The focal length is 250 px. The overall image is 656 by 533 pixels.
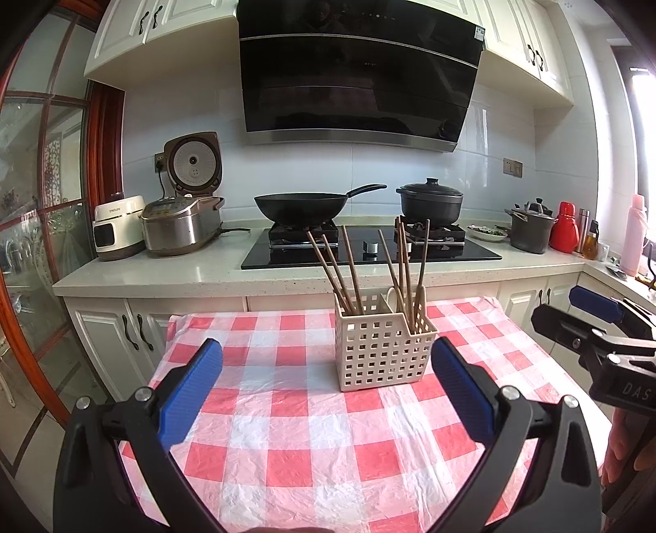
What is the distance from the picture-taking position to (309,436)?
29.3 cm

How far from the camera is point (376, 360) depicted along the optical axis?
349 mm

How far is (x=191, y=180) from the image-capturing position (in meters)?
0.918

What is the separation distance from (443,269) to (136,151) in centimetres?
142.0

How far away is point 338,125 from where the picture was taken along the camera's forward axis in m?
0.874

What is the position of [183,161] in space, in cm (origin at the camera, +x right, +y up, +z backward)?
(-59.9, 45.2, -86.2)

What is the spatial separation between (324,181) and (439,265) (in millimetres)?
654

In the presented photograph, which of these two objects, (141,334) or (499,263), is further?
(499,263)

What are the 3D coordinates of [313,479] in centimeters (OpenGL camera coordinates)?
(-1.6, -25.3, -22.9)

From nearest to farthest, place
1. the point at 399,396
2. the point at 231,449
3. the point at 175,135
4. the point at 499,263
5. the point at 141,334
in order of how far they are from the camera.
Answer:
the point at 231,449
the point at 399,396
the point at 141,334
the point at 499,263
the point at 175,135

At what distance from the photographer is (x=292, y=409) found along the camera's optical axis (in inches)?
13.27

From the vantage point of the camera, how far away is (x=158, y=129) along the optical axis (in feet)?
2.879

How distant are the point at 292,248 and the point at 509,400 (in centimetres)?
73.1

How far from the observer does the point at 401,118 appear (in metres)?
0.856

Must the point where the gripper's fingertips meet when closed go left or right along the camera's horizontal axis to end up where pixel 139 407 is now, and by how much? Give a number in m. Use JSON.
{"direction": "left", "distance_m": 0.063}

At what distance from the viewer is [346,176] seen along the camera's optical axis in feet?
3.505

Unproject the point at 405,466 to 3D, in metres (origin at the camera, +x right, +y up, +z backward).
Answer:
(0.099, -0.249, -0.237)

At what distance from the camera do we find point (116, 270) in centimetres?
63.0

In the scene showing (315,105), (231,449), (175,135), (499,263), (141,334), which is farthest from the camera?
(175,135)

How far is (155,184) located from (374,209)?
1077mm

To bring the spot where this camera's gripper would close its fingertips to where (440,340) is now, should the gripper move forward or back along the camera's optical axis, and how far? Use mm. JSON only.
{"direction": "back", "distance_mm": 24}

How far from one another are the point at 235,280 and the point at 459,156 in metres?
1.191

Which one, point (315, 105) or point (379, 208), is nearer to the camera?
point (315, 105)

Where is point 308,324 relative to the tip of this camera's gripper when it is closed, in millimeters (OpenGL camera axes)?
(-40, -87, -429)

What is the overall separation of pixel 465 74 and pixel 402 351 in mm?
1049

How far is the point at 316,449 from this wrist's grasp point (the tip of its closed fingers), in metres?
0.246
